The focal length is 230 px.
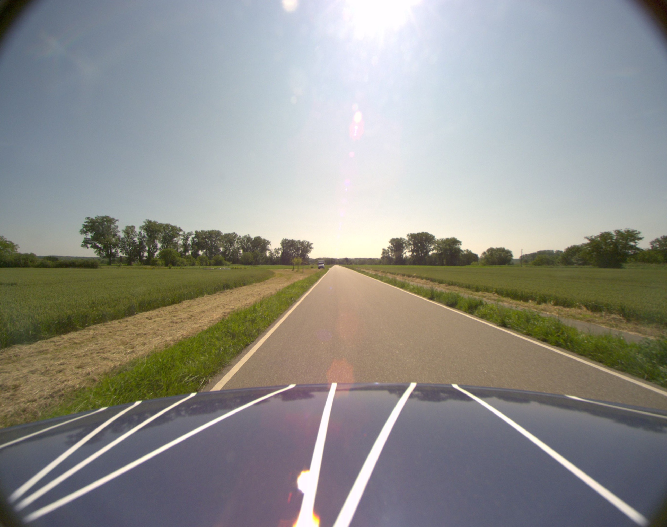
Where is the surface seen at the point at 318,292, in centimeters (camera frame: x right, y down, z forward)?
(-94, 153, 1366)

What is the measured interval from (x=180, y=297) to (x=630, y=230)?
119 metres

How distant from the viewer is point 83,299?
35.0 feet

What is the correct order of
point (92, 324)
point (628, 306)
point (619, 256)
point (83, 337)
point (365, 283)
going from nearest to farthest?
point (83, 337), point (92, 324), point (628, 306), point (365, 283), point (619, 256)

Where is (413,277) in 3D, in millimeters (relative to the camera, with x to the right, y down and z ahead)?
(9877, 1425, 29369)

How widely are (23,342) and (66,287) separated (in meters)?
14.1

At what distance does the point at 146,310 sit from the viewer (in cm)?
1001

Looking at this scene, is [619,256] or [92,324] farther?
[619,256]

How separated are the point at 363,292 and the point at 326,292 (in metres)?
2.14

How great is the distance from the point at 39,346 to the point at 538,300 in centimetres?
1832

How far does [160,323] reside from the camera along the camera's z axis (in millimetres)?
8273

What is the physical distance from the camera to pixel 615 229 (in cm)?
7572

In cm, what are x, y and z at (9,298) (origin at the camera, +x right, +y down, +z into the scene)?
(-1599, 160, 1152)

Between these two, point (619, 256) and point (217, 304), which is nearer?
point (217, 304)

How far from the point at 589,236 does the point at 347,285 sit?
349 feet

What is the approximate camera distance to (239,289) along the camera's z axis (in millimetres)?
18504

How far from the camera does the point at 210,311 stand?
9.94 meters

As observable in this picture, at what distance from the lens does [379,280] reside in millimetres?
22907

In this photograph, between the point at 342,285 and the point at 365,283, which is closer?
the point at 342,285

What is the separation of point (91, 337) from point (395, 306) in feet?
32.1

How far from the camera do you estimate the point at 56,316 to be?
310 inches

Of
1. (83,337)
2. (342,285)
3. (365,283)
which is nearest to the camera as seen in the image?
(83,337)

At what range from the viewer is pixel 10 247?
7972 cm
